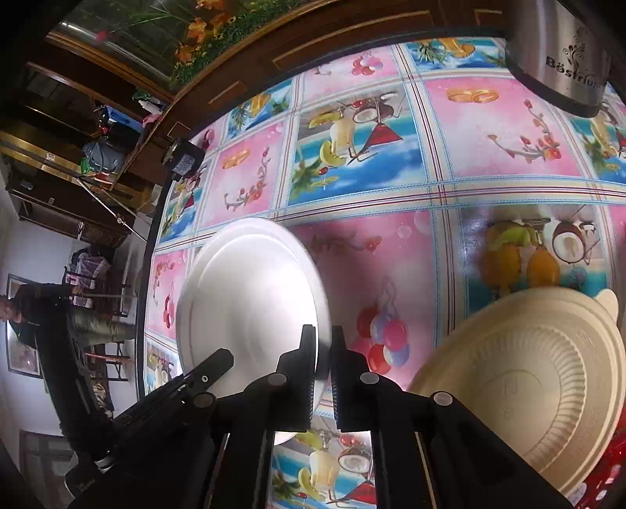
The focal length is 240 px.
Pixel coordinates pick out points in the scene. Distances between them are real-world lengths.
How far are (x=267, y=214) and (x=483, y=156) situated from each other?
19.7 cm

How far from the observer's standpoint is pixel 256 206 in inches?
9.24

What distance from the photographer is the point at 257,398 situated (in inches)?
2.70

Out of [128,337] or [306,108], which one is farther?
[128,337]

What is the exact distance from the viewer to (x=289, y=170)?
0.224 meters

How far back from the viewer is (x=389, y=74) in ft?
0.625

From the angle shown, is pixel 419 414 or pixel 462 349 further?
pixel 462 349

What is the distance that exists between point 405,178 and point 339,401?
15.6 centimetres

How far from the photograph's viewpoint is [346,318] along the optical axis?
164mm

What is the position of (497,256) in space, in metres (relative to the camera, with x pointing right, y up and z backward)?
(0.112, 0.009, -0.123)

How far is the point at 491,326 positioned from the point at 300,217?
0.165 m

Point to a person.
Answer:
(35,317)

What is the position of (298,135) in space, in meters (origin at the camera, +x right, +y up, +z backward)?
(-0.023, 0.144, -0.231)

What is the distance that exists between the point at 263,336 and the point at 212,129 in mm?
377

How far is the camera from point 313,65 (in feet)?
0.829

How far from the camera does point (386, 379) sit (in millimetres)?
79

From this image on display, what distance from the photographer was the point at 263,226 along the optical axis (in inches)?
5.56

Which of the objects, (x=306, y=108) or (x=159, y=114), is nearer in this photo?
(x=306, y=108)
